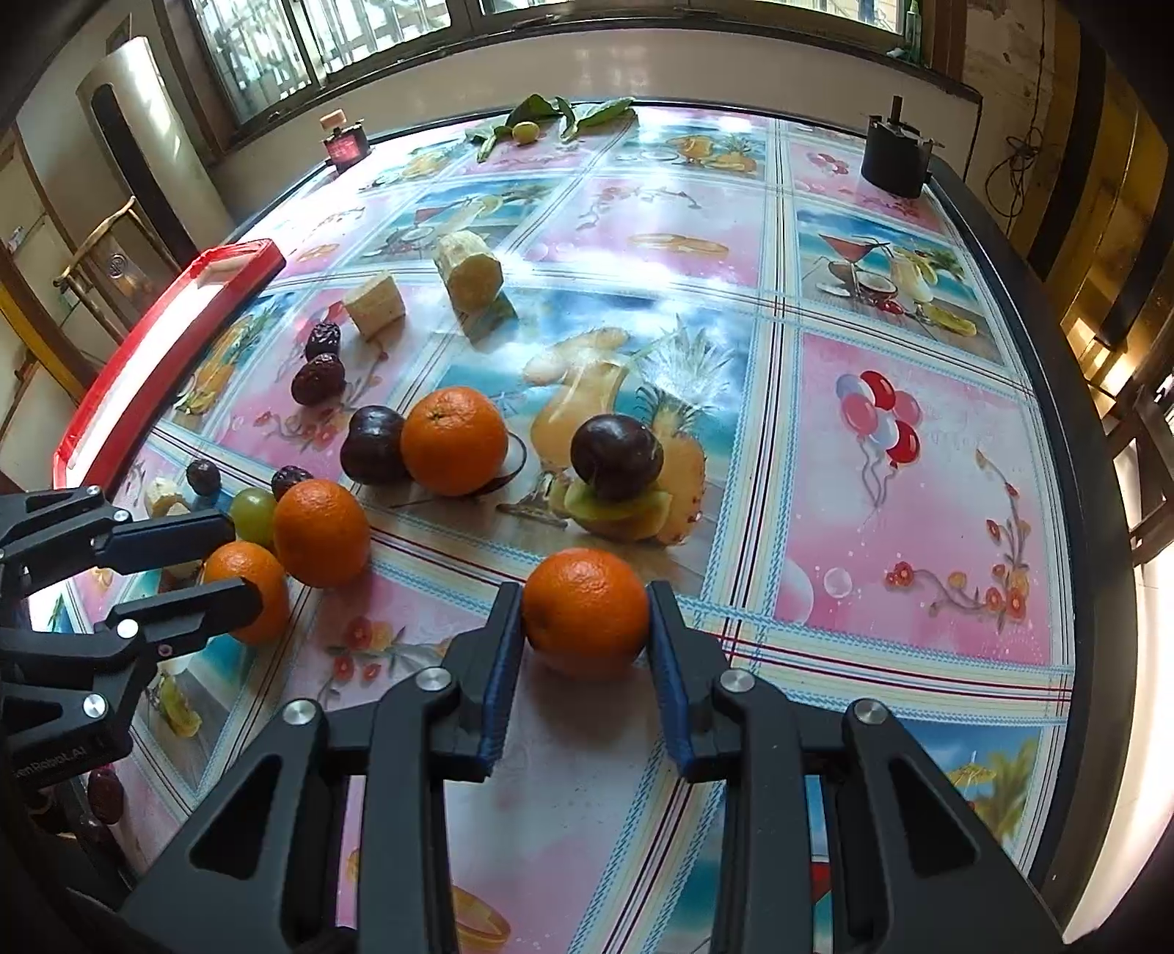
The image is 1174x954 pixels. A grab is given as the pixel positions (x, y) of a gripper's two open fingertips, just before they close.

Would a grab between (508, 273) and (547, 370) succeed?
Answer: No

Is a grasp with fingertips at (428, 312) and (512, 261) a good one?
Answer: Yes

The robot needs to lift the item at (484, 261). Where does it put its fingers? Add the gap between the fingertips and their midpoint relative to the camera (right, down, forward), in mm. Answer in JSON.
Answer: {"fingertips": [[428, 302], [514, 264]], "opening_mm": 48, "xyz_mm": [-57, -103, 209]}

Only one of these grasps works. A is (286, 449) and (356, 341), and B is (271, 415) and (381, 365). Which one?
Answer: B

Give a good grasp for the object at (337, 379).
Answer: [[272, 420], [377, 356]]

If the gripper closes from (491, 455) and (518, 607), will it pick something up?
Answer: No

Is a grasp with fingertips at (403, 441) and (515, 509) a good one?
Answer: No

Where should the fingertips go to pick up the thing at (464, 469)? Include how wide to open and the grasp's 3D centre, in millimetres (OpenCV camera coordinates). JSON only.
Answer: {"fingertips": [[396, 503], [531, 414]], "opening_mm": 58, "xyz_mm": [-41, -9, 154]}

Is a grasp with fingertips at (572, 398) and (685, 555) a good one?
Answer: Yes

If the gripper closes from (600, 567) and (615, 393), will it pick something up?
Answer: Yes

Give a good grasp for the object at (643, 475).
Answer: [[541, 481], [692, 461]]

